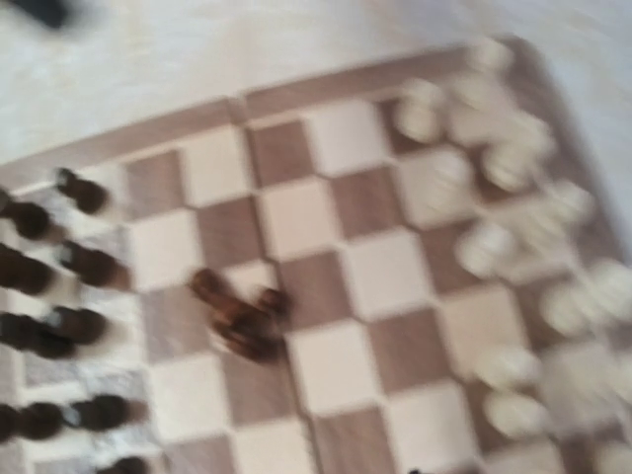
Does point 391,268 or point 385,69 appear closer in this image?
point 391,268

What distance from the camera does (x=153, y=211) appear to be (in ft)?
0.699

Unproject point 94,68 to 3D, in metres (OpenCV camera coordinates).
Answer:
(-0.128, -0.099, 0.275)

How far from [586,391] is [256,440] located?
125 millimetres

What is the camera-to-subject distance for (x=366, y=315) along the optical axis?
191mm

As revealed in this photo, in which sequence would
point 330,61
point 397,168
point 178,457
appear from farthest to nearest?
point 330,61
point 397,168
point 178,457

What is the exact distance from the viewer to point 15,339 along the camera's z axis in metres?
0.167

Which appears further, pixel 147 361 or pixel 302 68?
pixel 302 68

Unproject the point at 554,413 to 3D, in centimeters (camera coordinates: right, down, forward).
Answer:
(9.2, 6.6, 17.3)

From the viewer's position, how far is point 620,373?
14.4 centimetres

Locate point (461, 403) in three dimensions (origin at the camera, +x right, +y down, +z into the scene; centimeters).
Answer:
(5.6, 6.2, 17.8)

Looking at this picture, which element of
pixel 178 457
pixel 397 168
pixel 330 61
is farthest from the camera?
pixel 330 61

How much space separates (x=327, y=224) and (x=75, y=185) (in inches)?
4.18

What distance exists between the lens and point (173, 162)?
0.219 m

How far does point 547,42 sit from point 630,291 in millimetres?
175

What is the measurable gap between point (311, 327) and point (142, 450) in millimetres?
83

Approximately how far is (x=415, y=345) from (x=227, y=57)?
18.2cm

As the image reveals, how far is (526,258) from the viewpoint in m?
0.193

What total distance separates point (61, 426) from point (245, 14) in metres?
0.233

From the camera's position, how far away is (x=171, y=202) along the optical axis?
0.700 ft

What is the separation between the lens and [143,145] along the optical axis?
22.4 centimetres

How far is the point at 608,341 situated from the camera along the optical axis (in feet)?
0.589

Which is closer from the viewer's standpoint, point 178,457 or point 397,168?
point 178,457
